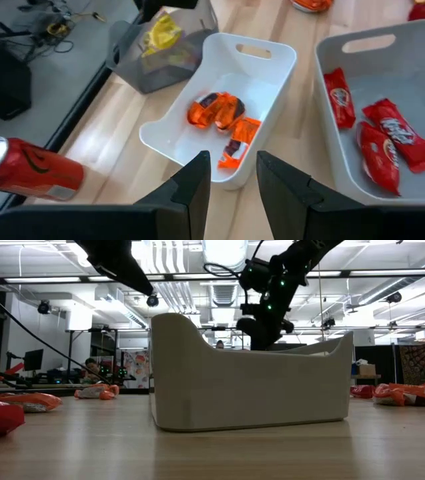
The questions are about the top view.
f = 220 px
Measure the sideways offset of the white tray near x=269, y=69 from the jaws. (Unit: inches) About 2.8 inches right.
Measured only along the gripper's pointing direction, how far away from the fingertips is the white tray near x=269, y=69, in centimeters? Roughly 23.3 centimeters.
